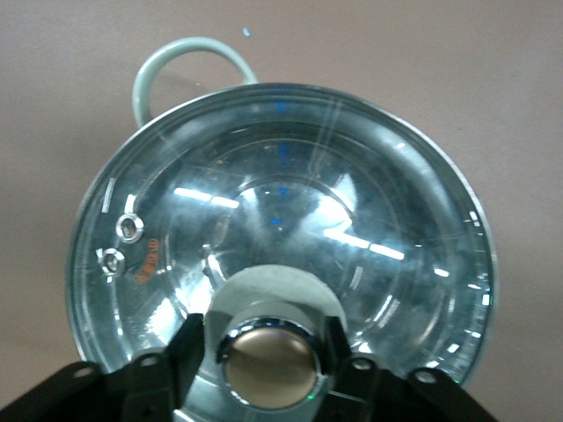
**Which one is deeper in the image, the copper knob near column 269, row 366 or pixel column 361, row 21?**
Pixel column 361, row 21 is more distant.

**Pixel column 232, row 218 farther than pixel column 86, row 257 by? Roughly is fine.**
Approximately 3 centimetres.

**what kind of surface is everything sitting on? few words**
a plain brownish-grey surface

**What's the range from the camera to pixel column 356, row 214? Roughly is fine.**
It's roughly 22 centimetres from the lens.

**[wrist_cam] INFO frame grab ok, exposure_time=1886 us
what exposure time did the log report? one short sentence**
The log reported an exposure time of 1886 us.

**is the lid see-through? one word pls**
Yes

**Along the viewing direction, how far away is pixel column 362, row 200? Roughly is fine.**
Depth: 21 centimetres.

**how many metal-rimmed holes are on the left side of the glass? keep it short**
two holes

